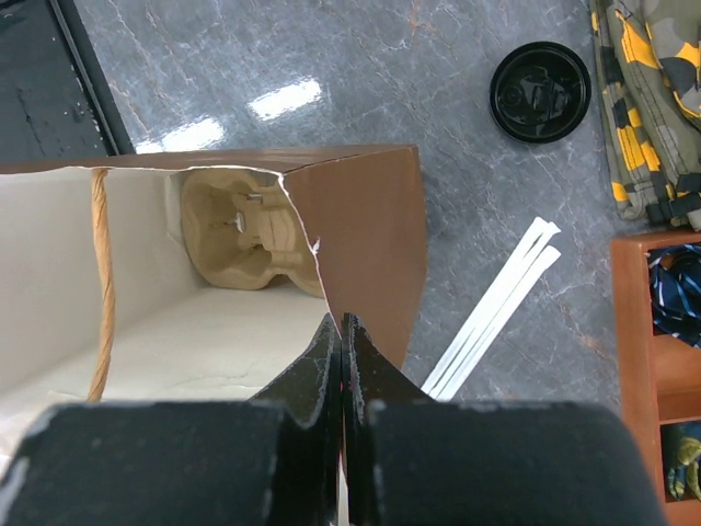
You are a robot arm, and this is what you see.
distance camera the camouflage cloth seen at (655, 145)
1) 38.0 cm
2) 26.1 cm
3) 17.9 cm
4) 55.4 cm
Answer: 1) 38.0 cm
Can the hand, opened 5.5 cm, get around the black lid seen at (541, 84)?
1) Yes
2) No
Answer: 2) No
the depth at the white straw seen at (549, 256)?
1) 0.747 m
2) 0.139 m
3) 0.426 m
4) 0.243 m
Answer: 3) 0.426 m
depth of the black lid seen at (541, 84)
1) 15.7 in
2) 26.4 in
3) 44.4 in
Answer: 1) 15.7 in
